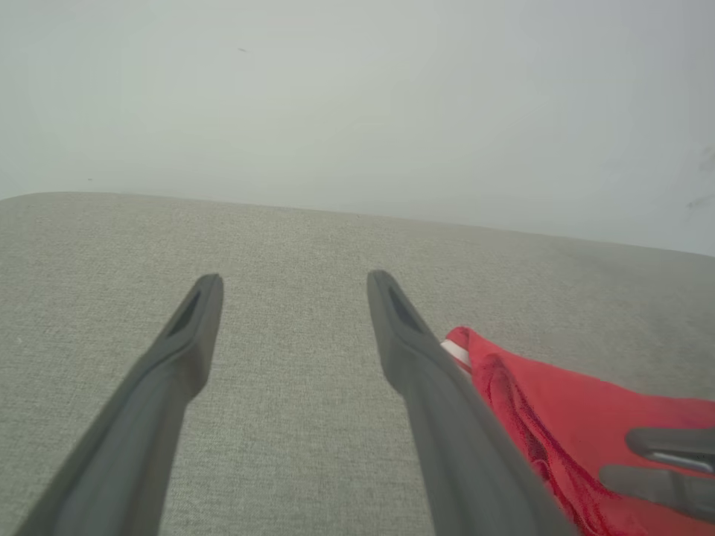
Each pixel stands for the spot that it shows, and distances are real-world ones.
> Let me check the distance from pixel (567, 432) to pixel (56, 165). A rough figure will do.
Roughly 0.79 m
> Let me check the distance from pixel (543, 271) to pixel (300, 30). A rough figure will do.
Roughly 0.45 m
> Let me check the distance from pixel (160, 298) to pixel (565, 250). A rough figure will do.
Roughly 0.47 m
